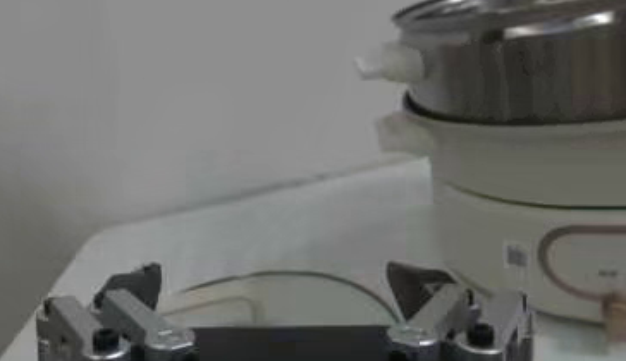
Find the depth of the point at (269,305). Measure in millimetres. Looks like 515 mm.
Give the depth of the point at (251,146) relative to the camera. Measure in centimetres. Maybe 78.5 cm.
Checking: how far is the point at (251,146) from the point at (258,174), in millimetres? I get 41 mm.
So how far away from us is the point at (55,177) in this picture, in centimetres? 78.9 cm.
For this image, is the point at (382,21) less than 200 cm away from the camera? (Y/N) Y
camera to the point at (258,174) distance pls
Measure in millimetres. About 798 mm.
